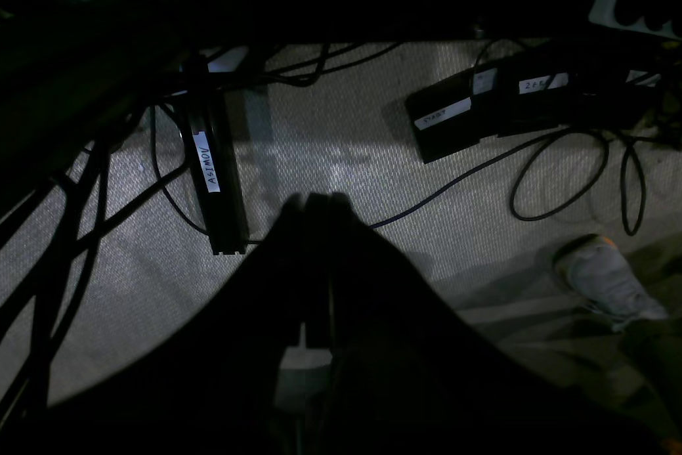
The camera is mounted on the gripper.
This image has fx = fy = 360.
The maximum extent of the black labelled box at column 212, row 178 is roughly 9 inches.
